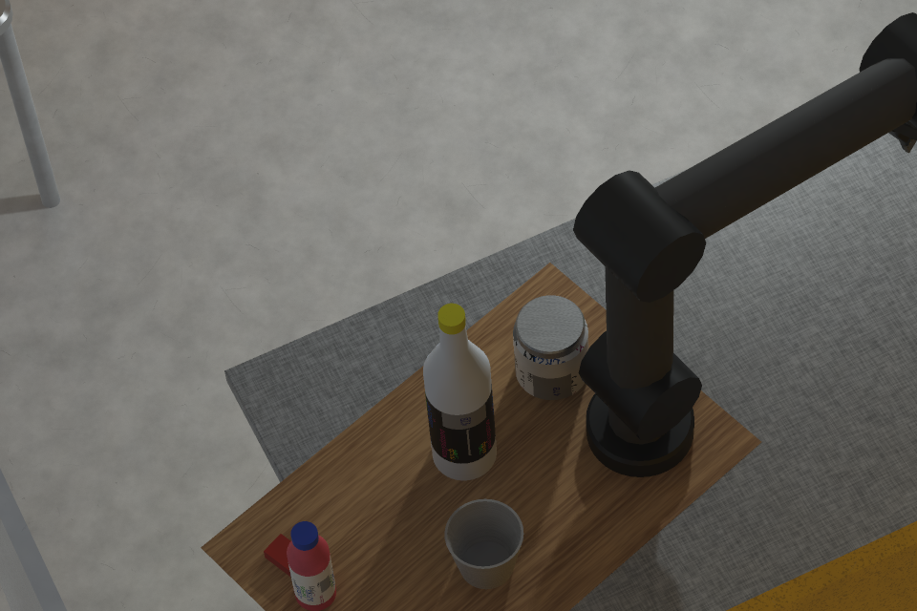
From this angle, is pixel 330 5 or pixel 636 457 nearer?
pixel 636 457

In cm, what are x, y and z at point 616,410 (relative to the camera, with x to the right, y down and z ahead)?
(18.0, 11.9, 341.2)

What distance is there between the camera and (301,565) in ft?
10.967

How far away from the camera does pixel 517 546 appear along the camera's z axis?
11.175 feet

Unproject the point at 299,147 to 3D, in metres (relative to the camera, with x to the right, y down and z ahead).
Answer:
(-0.242, -0.240, 4.558)

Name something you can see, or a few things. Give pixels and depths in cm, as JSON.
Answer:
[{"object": "bottle", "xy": [459, 401], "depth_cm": 336.1}]

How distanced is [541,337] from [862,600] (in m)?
0.750

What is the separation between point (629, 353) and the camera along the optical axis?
3.324 metres

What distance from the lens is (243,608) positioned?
13.572 ft

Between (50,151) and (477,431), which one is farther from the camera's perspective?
(50,151)

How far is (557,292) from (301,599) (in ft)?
1.694

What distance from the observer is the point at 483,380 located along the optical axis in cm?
336.1

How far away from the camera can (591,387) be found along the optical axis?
343.8cm

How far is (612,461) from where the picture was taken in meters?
3.486

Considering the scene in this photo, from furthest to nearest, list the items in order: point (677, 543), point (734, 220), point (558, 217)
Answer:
point (558, 217)
point (677, 543)
point (734, 220)

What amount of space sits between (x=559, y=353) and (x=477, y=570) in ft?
0.926

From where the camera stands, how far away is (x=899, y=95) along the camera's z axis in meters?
3.314

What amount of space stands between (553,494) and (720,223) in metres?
0.454
